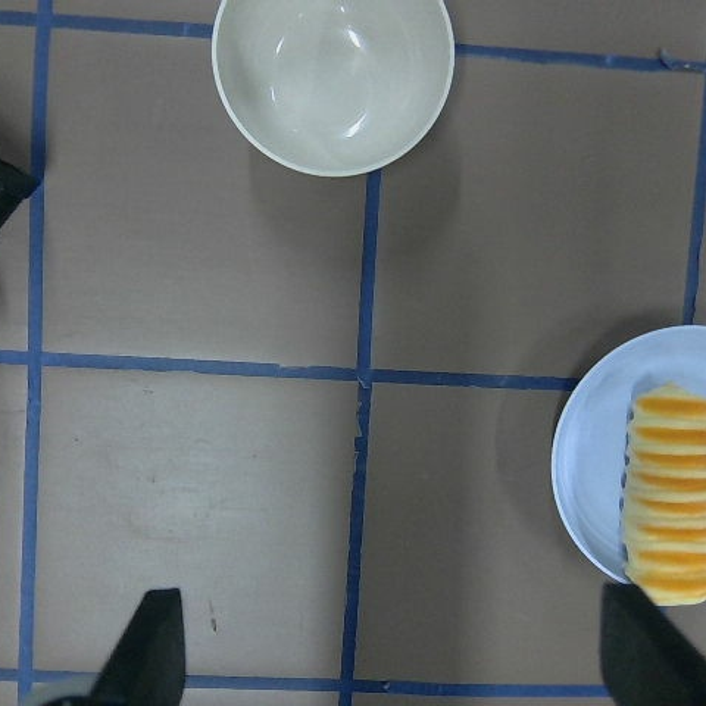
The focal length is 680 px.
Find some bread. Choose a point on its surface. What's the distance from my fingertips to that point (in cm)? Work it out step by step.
Where the fingertips would meet: pixel (387, 600), depth ≈ 16.0 cm
Bread: pixel (672, 521), depth ≈ 47.0 cm
Ahead = object depth − fingertip depth = 47.0 − 16.0 = 31.0 cm
Right of the fingertips ≈ 22.0 cm
Down from the fingertips ≈ 5.7 cm
Total distance = √(ahead² + right² + down²) = √(31.0² + 22.0² + 5.7²) = 38.4 cm
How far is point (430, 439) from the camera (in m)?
0.51
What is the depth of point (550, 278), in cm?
51.0
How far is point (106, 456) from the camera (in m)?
0.50
